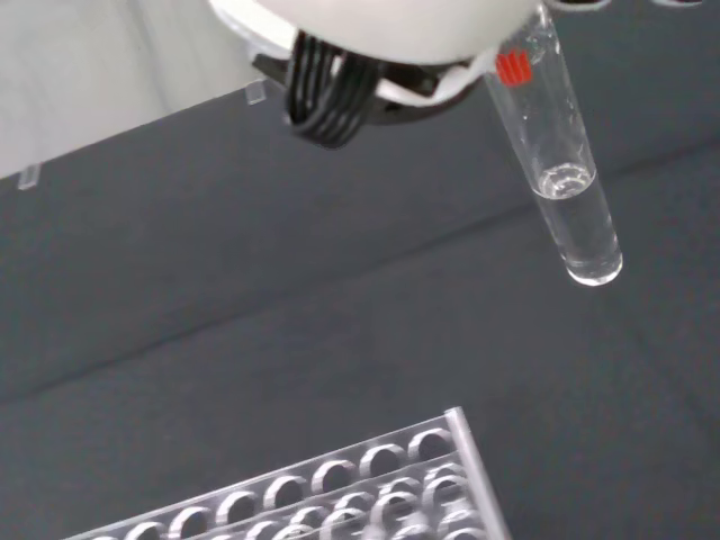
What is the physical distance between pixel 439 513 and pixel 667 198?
27.3cm

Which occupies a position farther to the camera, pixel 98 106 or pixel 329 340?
pixel 98 106

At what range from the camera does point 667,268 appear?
0.439 m

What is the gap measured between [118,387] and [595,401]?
1.064ft

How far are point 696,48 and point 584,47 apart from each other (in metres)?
0.094

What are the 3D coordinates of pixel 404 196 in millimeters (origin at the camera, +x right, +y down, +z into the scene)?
(33, -61, 556)

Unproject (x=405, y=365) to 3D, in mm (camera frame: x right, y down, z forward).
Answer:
(27, 61, 442)

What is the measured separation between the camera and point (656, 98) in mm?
555

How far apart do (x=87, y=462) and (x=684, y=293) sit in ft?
1.299

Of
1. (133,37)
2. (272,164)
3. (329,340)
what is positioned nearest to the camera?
(329,340)

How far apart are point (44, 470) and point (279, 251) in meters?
0.226

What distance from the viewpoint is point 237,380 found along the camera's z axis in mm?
471

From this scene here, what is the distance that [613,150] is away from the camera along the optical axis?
1.730 ft

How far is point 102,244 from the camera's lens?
622mm

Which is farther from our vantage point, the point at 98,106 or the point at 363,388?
the point at 98,106

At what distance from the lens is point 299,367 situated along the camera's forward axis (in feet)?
1.522

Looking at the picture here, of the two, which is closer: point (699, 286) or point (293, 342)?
point (699, 286)

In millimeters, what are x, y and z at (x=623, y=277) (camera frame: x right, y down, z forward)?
(167, 4, 444)

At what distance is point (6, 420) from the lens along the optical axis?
19.84 inches

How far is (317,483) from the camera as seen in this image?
0.398 meters

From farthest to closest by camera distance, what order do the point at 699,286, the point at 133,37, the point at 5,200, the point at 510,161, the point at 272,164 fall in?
the point at 133,37
the point at 5,200
the point at 272,164
the point at 510,161
the point at 699,286

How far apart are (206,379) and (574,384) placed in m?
0.244

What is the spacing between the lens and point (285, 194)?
23.68 inches
